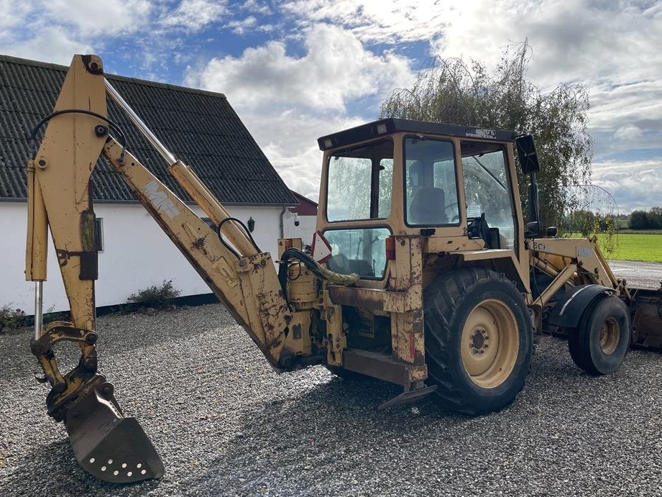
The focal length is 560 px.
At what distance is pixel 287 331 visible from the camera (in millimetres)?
4835

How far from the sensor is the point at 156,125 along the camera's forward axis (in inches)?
563

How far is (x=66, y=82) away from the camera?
418 cm

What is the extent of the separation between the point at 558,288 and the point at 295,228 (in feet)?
30.9

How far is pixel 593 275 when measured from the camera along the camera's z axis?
682cm

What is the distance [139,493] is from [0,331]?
7993 mm

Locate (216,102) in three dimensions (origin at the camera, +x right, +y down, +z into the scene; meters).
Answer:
(-3.33, -4.26, 16.60)

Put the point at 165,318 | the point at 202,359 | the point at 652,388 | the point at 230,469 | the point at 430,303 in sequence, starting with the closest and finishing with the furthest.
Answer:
the point at 230,469 < the point at 430,303 < the point at 652,388 < the point at 202,359 < the point at 165,318

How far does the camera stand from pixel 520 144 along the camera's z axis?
17.7ft

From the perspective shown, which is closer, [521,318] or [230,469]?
[230,469]

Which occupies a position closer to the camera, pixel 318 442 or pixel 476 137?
pixel 318 442

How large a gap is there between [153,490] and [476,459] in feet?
7.30

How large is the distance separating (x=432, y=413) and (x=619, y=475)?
163 centimetres

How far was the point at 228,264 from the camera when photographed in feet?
15.1

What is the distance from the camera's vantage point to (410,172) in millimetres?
4994

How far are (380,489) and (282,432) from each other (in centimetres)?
127

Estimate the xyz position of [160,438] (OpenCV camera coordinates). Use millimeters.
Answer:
(-1400, 1561, 4624)

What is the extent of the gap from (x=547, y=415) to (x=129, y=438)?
339 centimetres

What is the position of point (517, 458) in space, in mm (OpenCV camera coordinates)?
(1322, 1490, 3959)

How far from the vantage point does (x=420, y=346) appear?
448 cm

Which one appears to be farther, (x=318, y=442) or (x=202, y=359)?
(x=202, y=359)

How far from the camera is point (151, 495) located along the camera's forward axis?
3628mm

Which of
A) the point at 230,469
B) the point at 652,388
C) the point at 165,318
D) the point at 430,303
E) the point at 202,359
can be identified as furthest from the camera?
the point at 165,318
